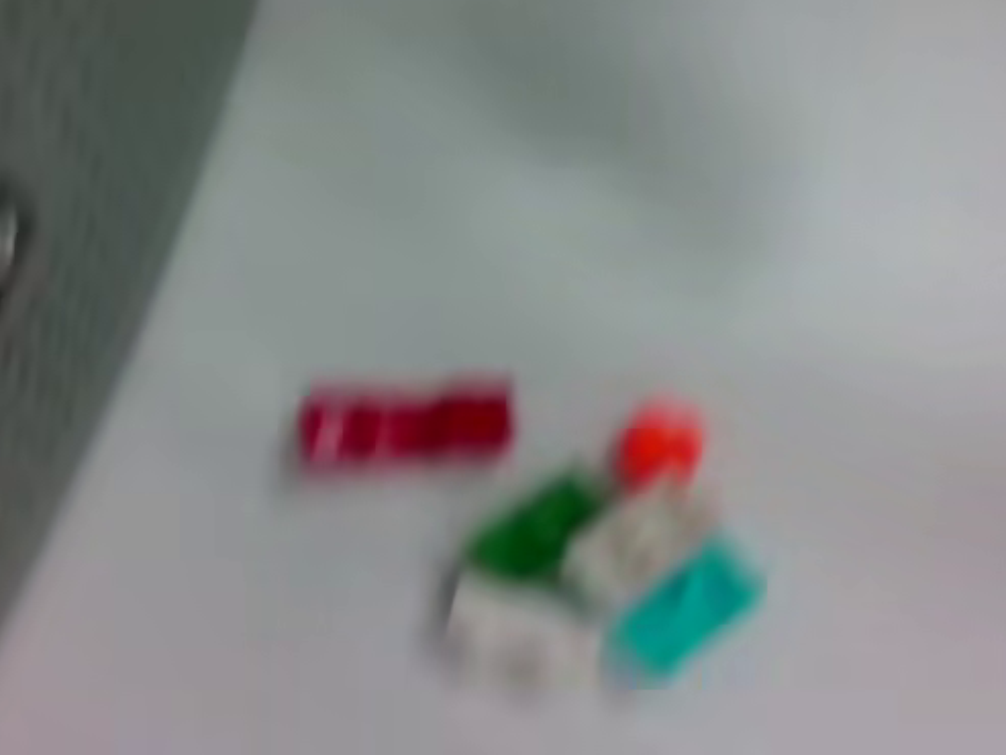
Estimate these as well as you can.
Input: How far does the blue block seen at 713,590 extend at its longest? Round it.
Output: approx. 3 cm
Input: Longest side of the white two-stud brick seen at 649,535 — how long? Round it.
Output: approx. 3 cm
Input: The green block seen at 523,545 from the white two-stud brick seen at 649,535, distance? Round it.
Output: approx. 3 cm
Input: Find the depth of the blue block seen at 713,590. Round it.
Output: approx. 27 cm
Input: How far off is the white two-stud brick seen at 649,535 from whoever took this picture? Round it.
Output: approx. 27 cm
